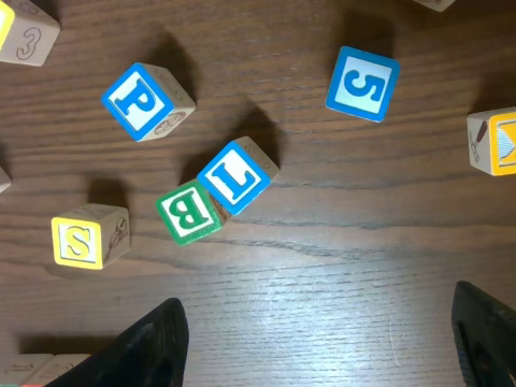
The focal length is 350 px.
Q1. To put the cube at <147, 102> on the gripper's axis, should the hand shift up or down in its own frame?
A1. up

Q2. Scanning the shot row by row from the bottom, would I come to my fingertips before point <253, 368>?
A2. no

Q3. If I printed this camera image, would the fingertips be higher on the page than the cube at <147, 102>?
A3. no

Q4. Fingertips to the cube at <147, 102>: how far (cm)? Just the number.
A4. 14

